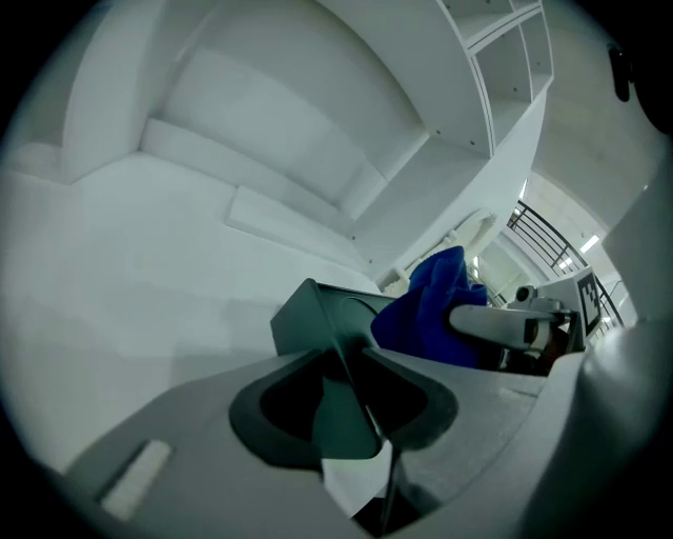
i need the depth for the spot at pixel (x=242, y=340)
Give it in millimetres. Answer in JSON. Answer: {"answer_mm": 135}
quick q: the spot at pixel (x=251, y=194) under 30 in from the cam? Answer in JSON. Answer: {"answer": true}
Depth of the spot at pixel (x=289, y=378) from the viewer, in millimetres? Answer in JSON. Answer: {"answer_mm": 64}
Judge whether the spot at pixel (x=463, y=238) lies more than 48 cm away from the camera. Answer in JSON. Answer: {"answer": true}
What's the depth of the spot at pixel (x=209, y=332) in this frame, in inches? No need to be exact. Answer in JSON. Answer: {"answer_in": 5}
